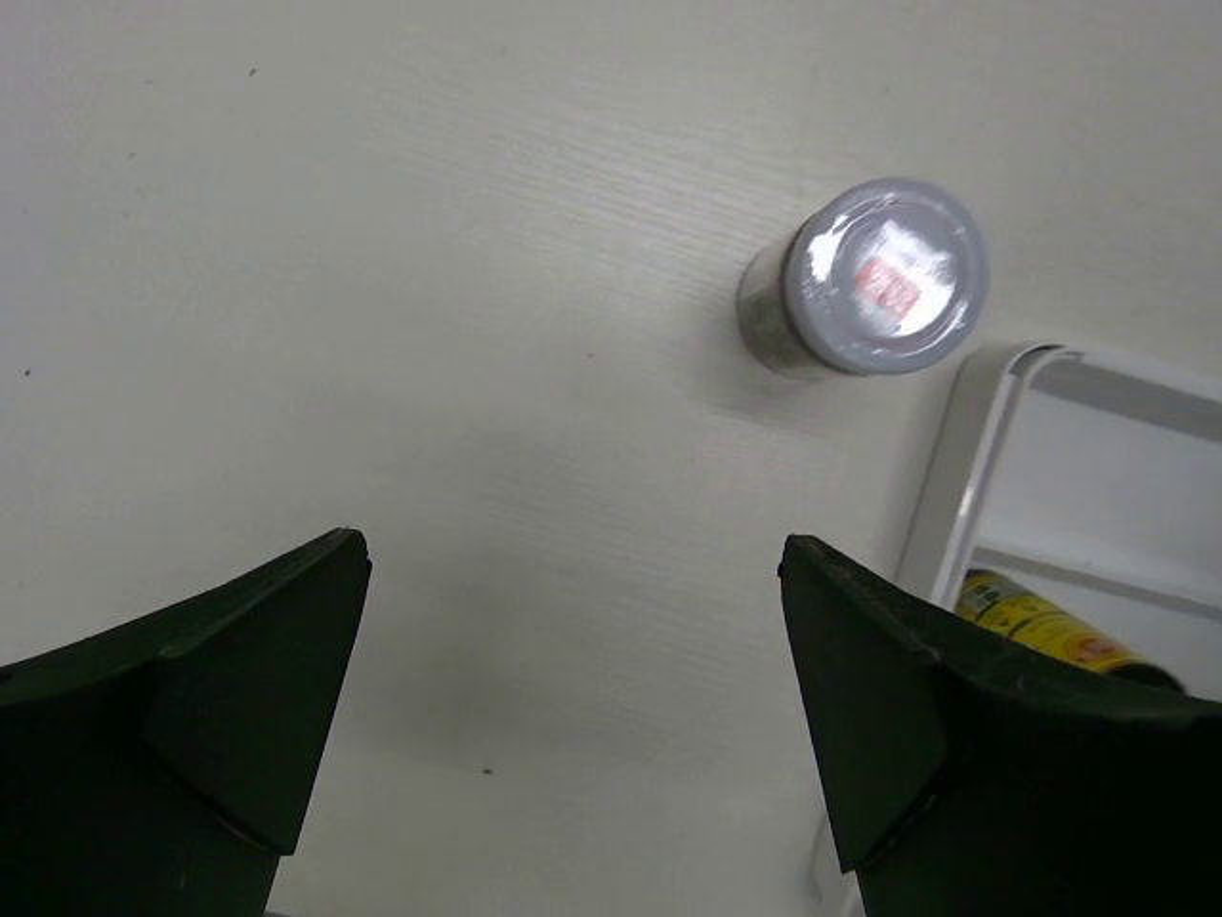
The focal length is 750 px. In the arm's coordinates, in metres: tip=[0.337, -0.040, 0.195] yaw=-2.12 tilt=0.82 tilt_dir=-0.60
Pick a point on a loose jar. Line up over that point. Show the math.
Loose jar: pixel (871, 287)
Where the gripper would land: (565, 475)
Gap right in the picture: about 0.096 m
Gap up in the picture: about 0.067 m
Picture right, in the arm's axes = (cos(yaw), sin(yaw)) = (cos(-2.12), sin(-2.12)) = (-0.522, -0.853)
Picture up, in the arm's axes = (-sin(yaw), cos(yaw)) = (0.853, -0.522)
Move = gap right * picture right + gap up * picture up = 0.096 * (-0.522, -0.853) + 0.067 * (0.853, -0.522) = (0.007, -0.117) m
New position = tip + move = (0.337, -0.040) + (0.007, -0.117) = (0.344, -0.157) m
Distance to move = sqrt(0.007^2 + (-0.117)^2) = 0.117 m
Already lined up (within 0.02 m)? 0.117 >= 0.02, so no
